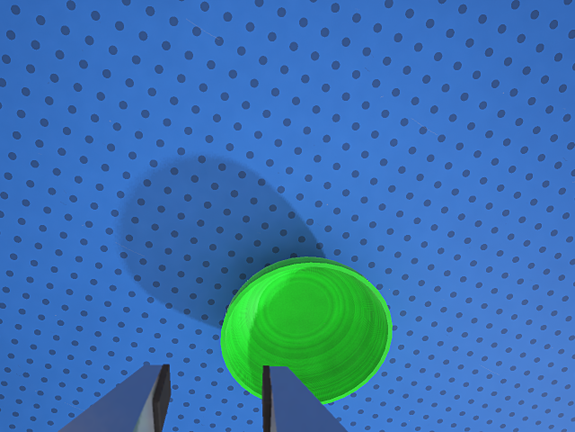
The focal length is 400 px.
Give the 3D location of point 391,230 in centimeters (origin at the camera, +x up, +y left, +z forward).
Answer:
(-1.1, -7.7, 30.9)

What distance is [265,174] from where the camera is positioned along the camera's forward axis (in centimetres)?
28.2

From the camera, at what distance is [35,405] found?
32.6cm

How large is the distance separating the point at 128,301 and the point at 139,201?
0.275 ft

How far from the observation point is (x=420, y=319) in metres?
0.340

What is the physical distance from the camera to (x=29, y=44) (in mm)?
235

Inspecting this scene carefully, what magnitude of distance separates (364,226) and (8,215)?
257mm

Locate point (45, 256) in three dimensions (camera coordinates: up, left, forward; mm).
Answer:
(-30, 179, 283)

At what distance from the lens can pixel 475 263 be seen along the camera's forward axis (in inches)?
12.88

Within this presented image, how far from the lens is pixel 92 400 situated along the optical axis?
33.1 cm

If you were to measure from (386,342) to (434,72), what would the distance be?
0.608 feet

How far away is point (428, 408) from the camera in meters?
0.375

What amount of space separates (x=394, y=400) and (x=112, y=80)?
345 mm

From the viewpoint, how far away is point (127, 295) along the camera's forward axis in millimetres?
301

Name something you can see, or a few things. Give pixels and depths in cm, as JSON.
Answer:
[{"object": "bowl", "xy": [307, 327], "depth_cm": 32.5}]
